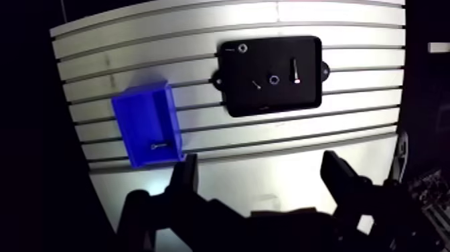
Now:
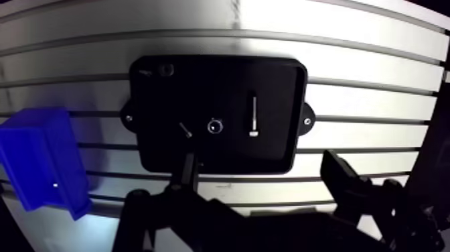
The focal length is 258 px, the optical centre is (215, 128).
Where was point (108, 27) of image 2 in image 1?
[201, 25]
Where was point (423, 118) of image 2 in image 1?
[399, 64]
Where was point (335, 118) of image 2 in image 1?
[342, 70]
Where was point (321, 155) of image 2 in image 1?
[337, 95]
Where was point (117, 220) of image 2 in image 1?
[204, 167]
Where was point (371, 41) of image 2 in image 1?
[355, 20]
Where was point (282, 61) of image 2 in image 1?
[307, 38]
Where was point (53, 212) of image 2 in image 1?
[144, 176]
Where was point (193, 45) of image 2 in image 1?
[255, 33]
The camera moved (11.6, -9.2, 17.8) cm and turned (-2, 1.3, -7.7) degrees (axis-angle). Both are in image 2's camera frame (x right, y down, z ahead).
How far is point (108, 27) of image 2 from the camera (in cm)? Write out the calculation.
In image 1: (201, 25)
Lens distortion: too large to triangulate
Depth by eye ≈ 26.5 cm
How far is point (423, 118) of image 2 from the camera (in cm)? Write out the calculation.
In image 1: (399, 64)
Lens distortion: too large to triangulate
Depth by eye ≈ 30.9 cm
